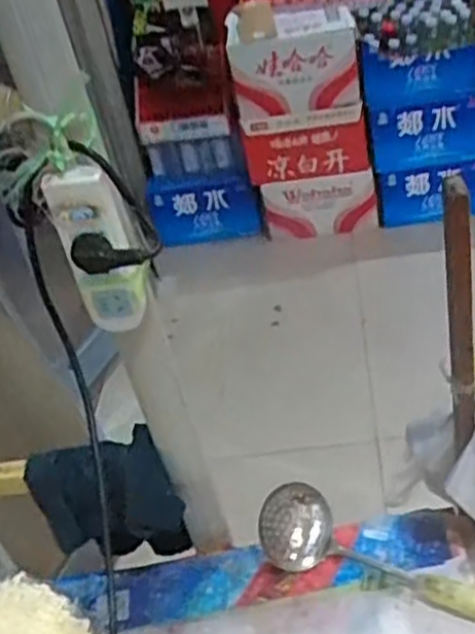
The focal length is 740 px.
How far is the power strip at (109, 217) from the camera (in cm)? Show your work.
Edges: (71, 168), (137, 327)
Real span ~ 16.1 cm
Span in the image = sqrt((137 - 71)**2 + (327 - 168)**2) = 172 px
Depth = focal length * real span / span in the image = 740 * 16.1 / 172 = 69.3 cm
